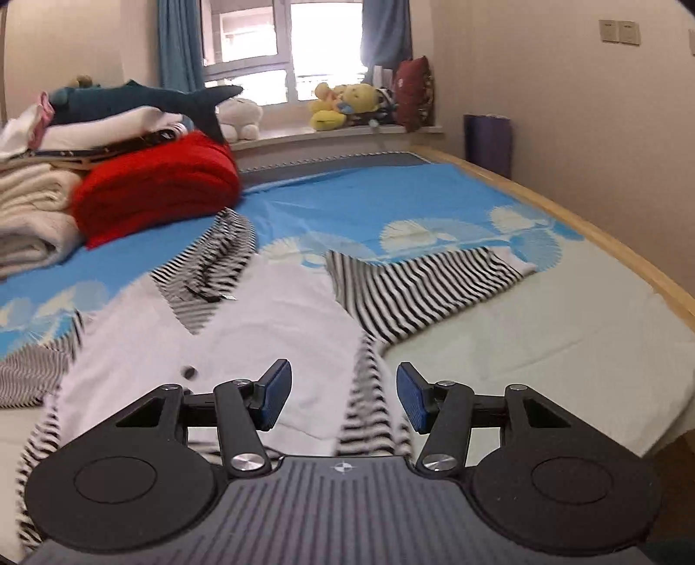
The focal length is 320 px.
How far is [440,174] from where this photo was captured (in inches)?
42.90

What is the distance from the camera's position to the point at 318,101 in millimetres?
1439

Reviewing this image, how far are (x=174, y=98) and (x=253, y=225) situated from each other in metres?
0.610

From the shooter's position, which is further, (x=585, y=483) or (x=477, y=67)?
(x=477, y=67)

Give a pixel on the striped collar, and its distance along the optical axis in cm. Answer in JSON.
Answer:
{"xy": [213, 260], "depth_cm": 64.2}

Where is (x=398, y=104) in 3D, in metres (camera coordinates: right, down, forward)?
(0.265, -0.933, 1.414)

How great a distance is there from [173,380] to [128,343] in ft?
0.506

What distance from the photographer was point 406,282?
54.7 centimetres

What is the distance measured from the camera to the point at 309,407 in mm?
348

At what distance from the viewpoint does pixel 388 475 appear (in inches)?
2.13

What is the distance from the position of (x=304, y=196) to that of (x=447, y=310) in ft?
2.201

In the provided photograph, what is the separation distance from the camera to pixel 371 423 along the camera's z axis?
1.069 ft

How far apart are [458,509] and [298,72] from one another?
2.438 meters

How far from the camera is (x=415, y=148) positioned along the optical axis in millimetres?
1430

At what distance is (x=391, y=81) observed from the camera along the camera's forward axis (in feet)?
5.283

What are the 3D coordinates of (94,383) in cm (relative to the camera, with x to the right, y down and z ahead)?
(-39.2, 14.3, 38.2)

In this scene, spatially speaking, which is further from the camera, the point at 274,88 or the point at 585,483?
the point at 274,88

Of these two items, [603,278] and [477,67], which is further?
[477,67]
